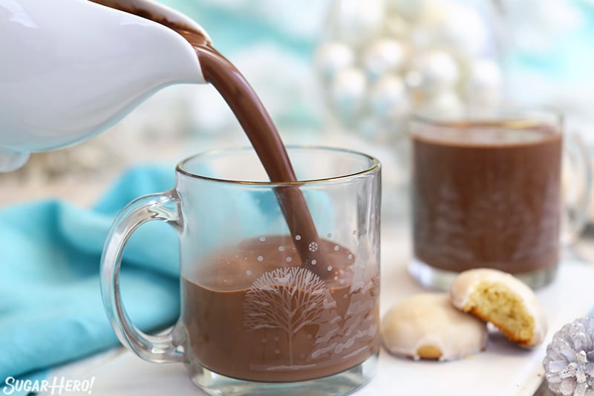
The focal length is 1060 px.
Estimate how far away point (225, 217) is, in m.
0.445
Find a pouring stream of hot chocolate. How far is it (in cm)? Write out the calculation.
Position in the image: (264, 150)
Edges: (186, 36), (327, 273)
Size in the image = sqrt((327 - 186)^2 + (273 - 36)^2) = 276 px
Actual size ≈ 11.7 cm
Depth = focal length * actual size / size in the image = 1060 * 11.7 / 276 = 44.9 cm
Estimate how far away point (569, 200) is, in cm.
67.2
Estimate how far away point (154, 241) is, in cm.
57.0
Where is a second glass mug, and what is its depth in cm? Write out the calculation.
Position in the image: (494, 193)
Edges: (409, 266), (575, 135)
Size in the image = sqrt((575 - 409)^2 + (266 - 135)^2) = 211 px
Actual size ≈ 11.4 cm
Depth = focal length * actual size / size in the image = 1060 * 11.4 / 211 = 57.3 cm
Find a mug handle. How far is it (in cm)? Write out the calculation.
Position in the image: (111, 275)
Edges: (136, 199), (138, 355)
Size in the image = sqrt((138 - 136)^2 + (355 - 199)^2) = 156 px
Actual size ≈ 6.7 cm
Depth = focal length * actual size / size in the image = 1060 * 6.7 / 156 = 45.5 cm
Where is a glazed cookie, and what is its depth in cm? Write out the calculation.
Position in the image: (431, 329)
Edges: (382, 322), (486, 336)
Size in the image = sqrt((486 - 382)^2 + (336 - 322)^2) = 105 px
Actual size ≈ 4.9 cm
Depth = focal length * actual size / size in the image = 1060 * 4.9 / 105 = 49.5 cm
